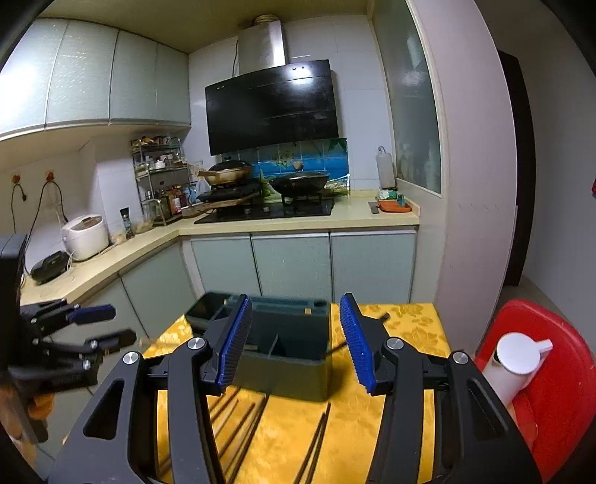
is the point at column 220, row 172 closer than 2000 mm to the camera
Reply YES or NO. YES
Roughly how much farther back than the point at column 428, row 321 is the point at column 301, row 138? The point at column 301, row 138 is 805 mm farther back.
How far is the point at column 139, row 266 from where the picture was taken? Maybe 859 mm.
